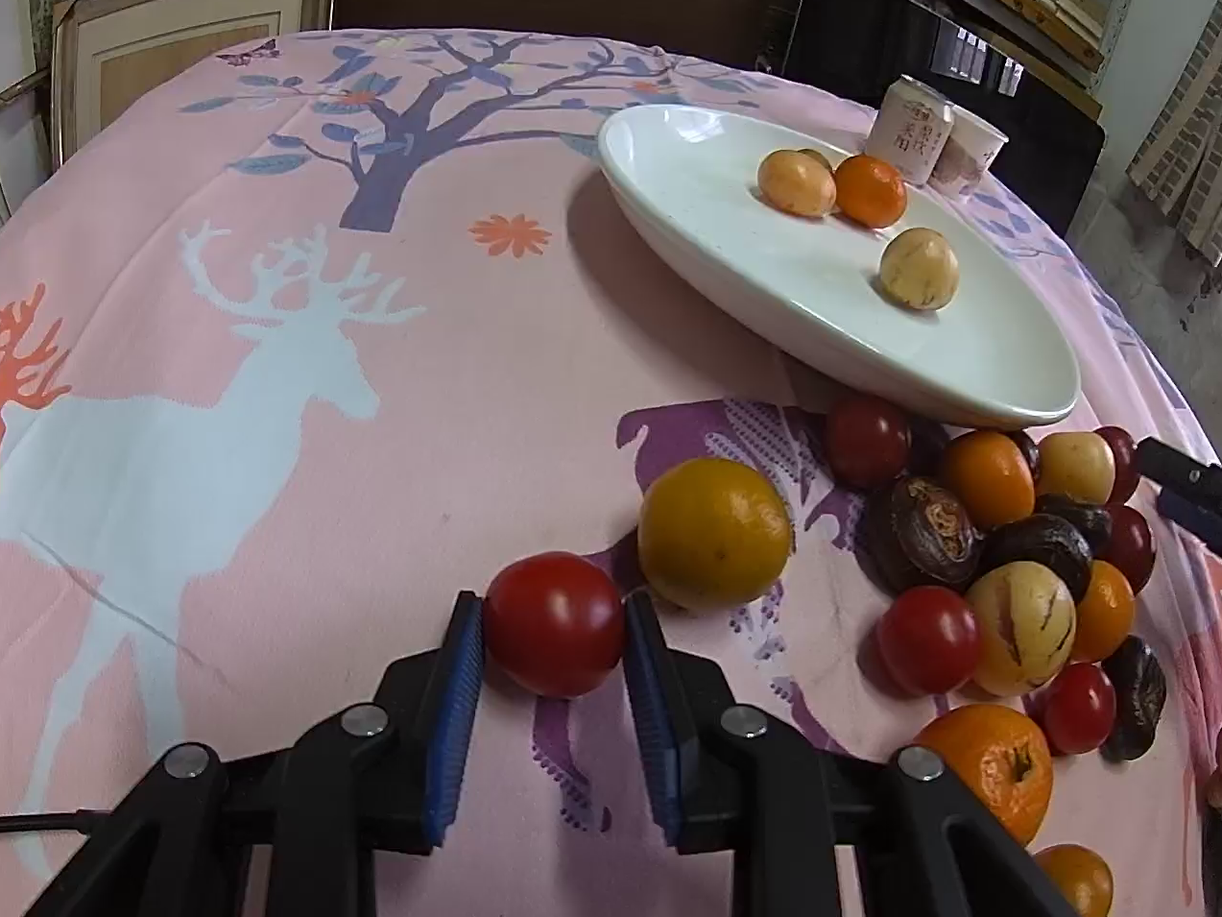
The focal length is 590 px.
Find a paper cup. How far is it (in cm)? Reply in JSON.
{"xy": [975, 153], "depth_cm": 36.9}
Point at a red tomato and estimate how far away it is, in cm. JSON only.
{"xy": [556, 623], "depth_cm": 11.0}
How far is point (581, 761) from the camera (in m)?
0.118
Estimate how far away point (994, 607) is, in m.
0.126
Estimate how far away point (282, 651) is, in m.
0.120
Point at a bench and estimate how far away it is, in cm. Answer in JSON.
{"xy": [369, 429], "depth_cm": 16.2}
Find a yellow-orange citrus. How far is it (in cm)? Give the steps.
Location: (714, 532)
Endpoints: (716, 456), (716, 610)
Span in the image = 610 − 456 = 154 px
Real span ≈ 3.5 cm
Depth = focal length × real span / span in the image = 590 × 3.5 / 154 = 13.4 cm
